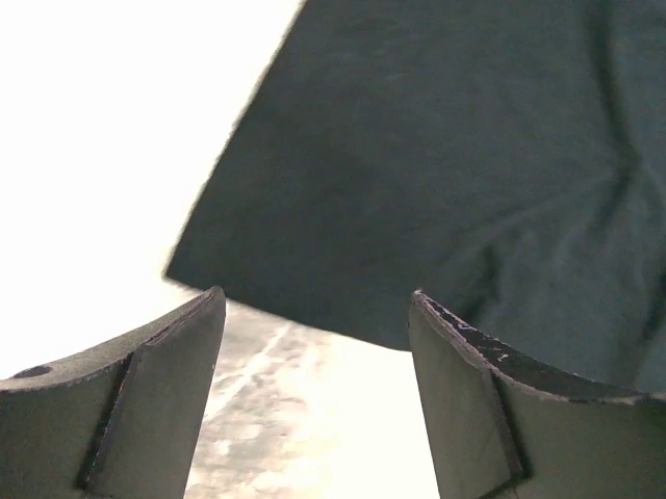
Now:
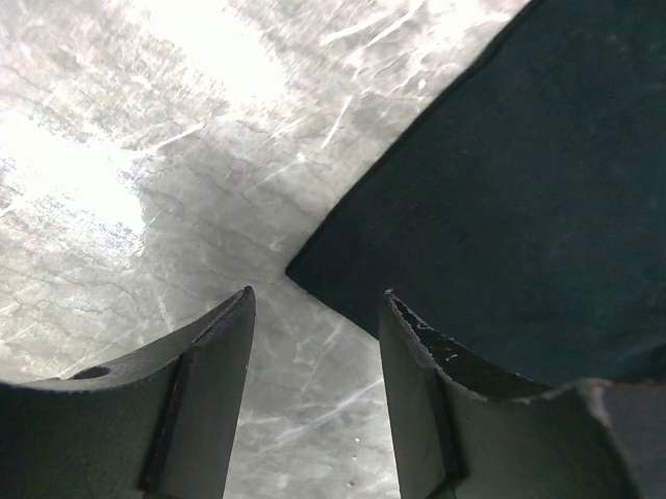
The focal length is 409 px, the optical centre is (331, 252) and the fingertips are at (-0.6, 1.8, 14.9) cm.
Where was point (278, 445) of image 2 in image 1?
[209, 417]
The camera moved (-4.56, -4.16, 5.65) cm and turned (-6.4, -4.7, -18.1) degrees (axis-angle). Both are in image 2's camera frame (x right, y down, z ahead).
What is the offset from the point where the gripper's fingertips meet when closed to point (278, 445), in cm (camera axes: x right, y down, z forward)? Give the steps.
In image 1: (209, 417)
Lens distortion: small
With the camera's turn undone = (209, 417) rotated by (6.4, 4.7, 18.1) degrees = (212, 326)
Shift in y = 326 − 445 = -119 px
Pixels from centre = 326 − 252 = 74 px
Depth = (focal length × move down − pixels from centre × move ahead) / shift = (409 × (-4.16) − 74 × 5.65) / (-119) = (-1701.44 − 418.1) / (-119) = -2119.54 / (-119) = 17.8 cm
Right of the camera = (x − centre x) × depth / focal length = (278 − 331) × 17.8 / 409 = -2.3 cm
Down from the camera = (y − centre y) × depth / focal length = (445 − 252) × 17.8 / 409 = 8.4 cm
Offset = (right, down, depth) − fingertips = (-2.3, 8.4, 17.8) − (-0.6, 1.8, 14.9) = (-1.7, 6.6, 2.9) cm
Would closing now pinch that exact spot? no
